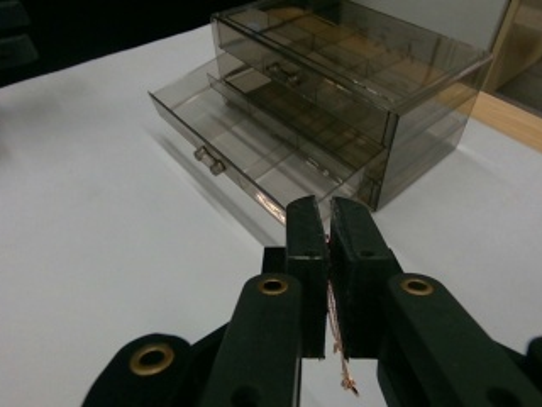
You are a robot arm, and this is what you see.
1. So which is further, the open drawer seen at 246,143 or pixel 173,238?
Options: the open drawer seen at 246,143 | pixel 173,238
the open drawer seen at 246,143
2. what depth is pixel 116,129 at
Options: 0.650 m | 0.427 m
0.427 m
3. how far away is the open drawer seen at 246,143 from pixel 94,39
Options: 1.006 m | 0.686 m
1.006 m
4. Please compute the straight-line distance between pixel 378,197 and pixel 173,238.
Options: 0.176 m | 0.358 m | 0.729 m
0.176 m
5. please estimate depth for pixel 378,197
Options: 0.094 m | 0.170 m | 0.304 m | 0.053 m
0.304 m
